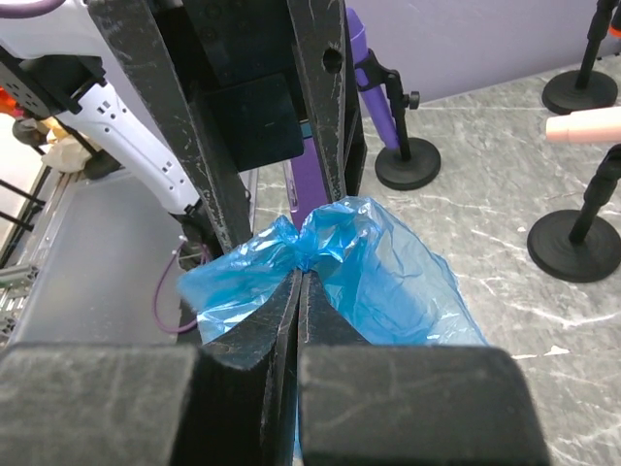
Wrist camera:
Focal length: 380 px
estimated depth of the spot at (261, 285) - 15.7 cm
nearest pick (the spot at (121, 252), the spot at (434, 382)) - the spot at (434, 382)
nearer the camera, the spot at (519, 28) or the spot at (486, 322) - the spot at (486, 322)
the spot at (338, 238) camera range - 15.3 cm
